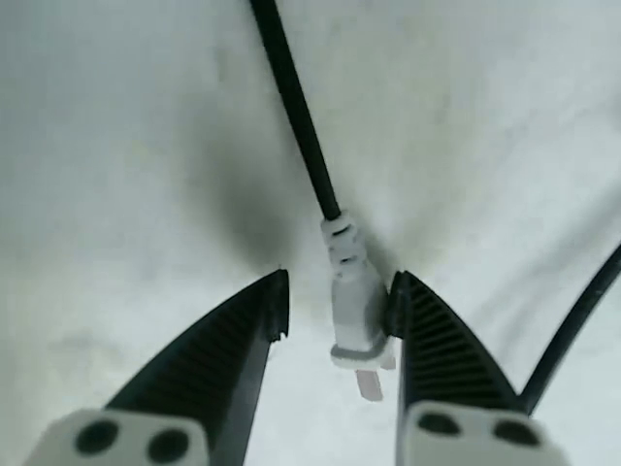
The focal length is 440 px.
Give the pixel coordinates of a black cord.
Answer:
(296, 108)

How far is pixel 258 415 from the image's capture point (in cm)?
15.0

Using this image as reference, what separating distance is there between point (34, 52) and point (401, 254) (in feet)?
0.345

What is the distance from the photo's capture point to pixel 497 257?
5.22 inches

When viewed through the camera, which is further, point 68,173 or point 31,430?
point 31,430

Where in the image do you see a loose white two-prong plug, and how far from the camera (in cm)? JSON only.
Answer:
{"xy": [354, 313], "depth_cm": 11.9}

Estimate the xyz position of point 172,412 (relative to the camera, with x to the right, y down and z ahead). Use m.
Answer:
(-0.025, 0.034, 0.082)

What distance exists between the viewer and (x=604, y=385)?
158 millimetres

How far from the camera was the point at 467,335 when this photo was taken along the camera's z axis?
0.098 m

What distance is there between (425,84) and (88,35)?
0.260ft

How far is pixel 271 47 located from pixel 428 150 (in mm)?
48

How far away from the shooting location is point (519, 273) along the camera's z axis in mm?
136

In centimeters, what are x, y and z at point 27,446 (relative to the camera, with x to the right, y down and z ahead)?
(-9.3, 7.4, 14.7)

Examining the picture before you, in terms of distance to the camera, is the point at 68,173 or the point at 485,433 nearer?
the point at 485,433

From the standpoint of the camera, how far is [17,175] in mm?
110

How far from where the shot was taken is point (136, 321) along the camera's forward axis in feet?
0.429

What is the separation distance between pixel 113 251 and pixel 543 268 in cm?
12.7

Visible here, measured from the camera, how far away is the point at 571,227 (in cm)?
13.1
